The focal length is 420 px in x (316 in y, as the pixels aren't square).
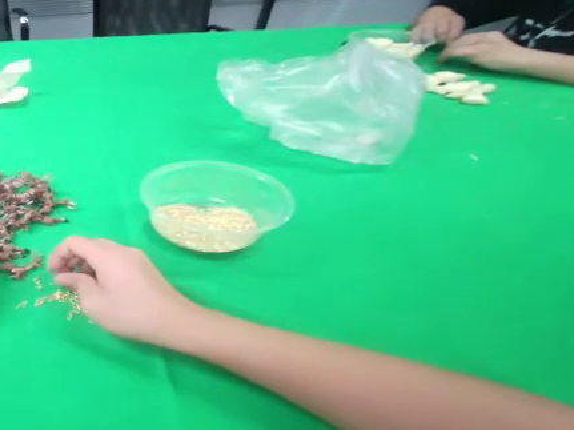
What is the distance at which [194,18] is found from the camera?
5.201ft

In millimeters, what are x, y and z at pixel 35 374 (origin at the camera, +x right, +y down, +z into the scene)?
(-168, 166, 287)

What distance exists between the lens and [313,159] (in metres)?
0.638

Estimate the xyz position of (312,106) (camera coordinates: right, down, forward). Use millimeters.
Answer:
(32, -181, 614)

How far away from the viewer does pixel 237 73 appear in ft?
2.072

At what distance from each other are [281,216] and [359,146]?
23.8cm

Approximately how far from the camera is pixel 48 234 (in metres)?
0.397

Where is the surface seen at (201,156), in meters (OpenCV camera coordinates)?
(-0.100, -0.106, 0.614)

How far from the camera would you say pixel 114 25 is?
1460 mm

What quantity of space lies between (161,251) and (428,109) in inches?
23.14

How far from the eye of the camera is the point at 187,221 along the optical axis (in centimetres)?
45.8

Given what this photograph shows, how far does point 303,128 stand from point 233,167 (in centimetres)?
20.2

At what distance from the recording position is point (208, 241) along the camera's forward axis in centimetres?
44.5

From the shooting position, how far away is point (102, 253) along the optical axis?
0.325 meters

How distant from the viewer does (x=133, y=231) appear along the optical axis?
43.5 cm

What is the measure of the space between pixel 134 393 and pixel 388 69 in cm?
59.1
